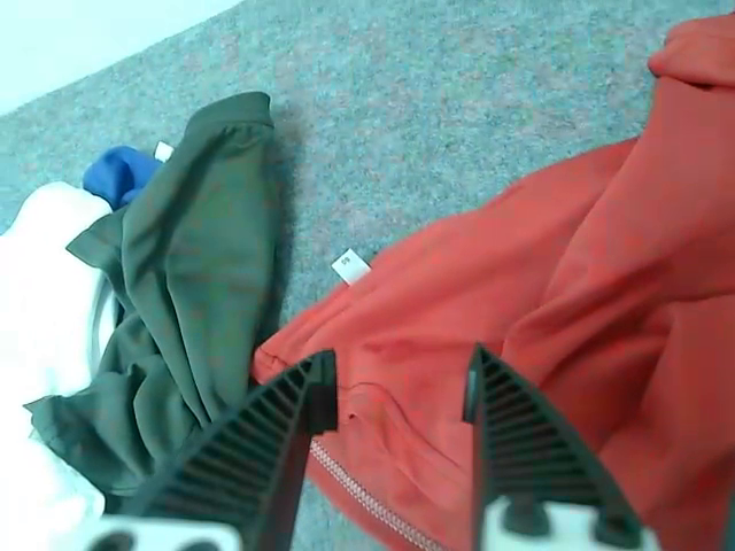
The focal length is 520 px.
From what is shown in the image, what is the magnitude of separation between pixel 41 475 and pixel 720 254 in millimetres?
324

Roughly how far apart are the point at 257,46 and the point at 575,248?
314 mm

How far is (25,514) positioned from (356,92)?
0.314 meters

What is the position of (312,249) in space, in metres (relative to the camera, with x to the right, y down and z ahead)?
(-0.033, -0.017, 0.323)

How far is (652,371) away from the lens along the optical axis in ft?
0.692

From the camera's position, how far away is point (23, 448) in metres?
0.263

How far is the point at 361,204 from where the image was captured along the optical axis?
324 millimetres

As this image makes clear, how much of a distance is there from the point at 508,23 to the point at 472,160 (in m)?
0.106

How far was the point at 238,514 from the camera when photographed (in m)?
0.081

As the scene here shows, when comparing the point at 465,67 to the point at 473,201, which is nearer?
the point at 473,201

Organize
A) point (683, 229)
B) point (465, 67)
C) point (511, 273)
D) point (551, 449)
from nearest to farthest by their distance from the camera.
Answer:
point (551, 449), point (683, 229), point (511, 273), point (465, 67)

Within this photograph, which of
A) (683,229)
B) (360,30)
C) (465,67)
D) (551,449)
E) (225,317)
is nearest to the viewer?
(551,449)

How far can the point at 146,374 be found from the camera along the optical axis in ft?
0.962

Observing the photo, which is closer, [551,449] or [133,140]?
[551,449]

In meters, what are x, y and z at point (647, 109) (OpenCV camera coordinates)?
(0.153, -0.091, 0.283)

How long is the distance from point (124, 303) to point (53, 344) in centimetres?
5.0

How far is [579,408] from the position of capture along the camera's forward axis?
21.7 centimetres

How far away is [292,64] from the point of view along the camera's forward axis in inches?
15.67

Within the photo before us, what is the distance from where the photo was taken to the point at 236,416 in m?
0.103

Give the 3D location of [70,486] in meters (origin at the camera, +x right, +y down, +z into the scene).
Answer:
(-0.139, 0.099, 0.245)

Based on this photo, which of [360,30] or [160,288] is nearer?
[160,288]

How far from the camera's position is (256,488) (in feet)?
0.285

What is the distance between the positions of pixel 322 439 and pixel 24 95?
1.528 feet
